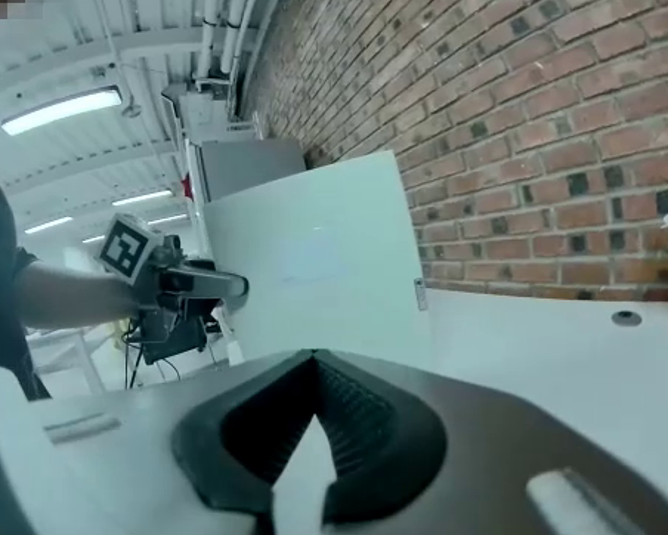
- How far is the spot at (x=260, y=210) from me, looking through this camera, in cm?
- 23.7 centimetres from the camera.
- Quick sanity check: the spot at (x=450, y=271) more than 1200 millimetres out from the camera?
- No
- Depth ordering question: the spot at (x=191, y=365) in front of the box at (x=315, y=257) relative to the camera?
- No
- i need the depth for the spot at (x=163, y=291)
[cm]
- Approximately 22.0 centimetres.
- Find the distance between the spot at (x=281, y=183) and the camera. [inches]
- The depth is 9.0 inches.
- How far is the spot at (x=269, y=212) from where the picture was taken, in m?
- 0.236 metres or so.
